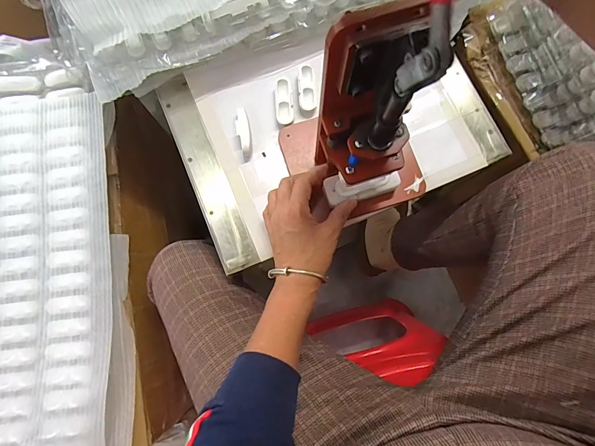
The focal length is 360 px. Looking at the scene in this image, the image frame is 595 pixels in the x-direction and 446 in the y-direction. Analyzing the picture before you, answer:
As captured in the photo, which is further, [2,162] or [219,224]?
[2,162]

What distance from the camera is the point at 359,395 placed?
387mm

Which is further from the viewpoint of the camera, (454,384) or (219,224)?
(219,224)

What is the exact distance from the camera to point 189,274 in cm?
45.8

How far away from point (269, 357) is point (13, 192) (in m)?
0.469

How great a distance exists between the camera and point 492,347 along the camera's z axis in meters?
0.384

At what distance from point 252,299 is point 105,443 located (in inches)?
9.79

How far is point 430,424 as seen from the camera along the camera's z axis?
1.072ft

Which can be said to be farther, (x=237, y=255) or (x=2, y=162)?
(x=2, y=162)

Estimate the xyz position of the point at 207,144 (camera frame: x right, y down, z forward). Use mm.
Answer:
(-120, -104, 479)

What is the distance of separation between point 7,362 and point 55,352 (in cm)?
6.8

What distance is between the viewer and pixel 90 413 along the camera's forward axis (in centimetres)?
44.8

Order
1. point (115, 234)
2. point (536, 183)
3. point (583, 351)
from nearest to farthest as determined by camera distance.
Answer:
1. point (583, 351)
2. point (536, 183)
3. point (115, 234)

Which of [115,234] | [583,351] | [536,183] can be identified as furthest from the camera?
[115,234]

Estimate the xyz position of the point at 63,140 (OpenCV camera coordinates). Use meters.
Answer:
(-0.345, -0.122, 0.531)

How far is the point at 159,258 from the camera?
48.4 cm

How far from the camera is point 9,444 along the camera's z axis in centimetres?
44.0

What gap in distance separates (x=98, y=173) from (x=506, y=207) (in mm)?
547

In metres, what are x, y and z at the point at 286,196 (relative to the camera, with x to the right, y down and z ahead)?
(-0.012, -0.029, 0.401)

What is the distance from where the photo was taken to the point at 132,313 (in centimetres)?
52.7

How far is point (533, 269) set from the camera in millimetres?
394

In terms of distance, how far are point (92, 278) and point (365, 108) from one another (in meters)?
0.419

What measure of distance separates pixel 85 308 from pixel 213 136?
0.951 ft
